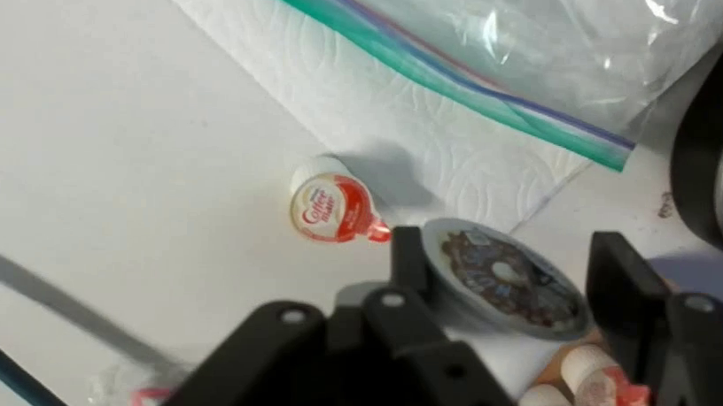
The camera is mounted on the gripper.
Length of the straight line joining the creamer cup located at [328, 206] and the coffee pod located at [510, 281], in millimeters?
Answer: 120 millimeters.
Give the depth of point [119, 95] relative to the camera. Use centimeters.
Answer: 26.7 centimeters.
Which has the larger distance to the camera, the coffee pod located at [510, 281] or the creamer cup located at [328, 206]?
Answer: The creamer cup.
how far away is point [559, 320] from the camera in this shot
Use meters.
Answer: 0.156 meters.
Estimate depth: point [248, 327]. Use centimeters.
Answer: 11.6 centimeters.
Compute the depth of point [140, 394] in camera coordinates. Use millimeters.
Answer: 311 millimeters.
